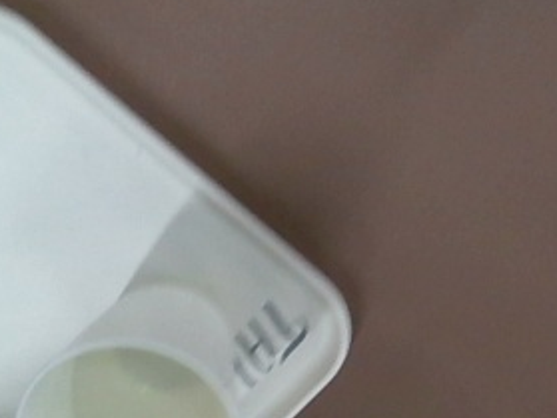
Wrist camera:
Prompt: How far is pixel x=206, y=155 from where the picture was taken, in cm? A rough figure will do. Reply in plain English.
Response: From the viewpoint of this photo, pixel x=206, y=155 is 33 centimeters away.

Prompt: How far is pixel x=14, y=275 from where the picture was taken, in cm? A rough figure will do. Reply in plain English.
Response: From the viewpoint of this photo, pixel x=14, y=275 is 34 centimeters away.

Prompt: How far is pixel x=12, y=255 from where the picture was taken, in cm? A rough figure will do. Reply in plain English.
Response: From the viewpoint of this photo, pixel x=12, y=255 is 34 centimeters away.

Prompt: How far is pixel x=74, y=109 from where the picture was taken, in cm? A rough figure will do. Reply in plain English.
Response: From the viewpoint of this photo, pixel x=74, y=109 is 32 centimeters away.

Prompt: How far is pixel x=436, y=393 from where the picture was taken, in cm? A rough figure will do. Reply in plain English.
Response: From the viewpoint of this photo, pixel x=436, y=393 is 36 centimeters away.

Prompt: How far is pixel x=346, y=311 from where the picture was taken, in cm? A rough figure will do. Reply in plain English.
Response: From the viewpoint of this photo, pixel x=346, y=311 is 35 centimeters away.

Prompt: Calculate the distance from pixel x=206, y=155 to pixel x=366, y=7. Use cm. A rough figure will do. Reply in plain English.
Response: Pixel x=206, y=155 and pixel x=366, y=7 sit about 9 centimeters from each other.

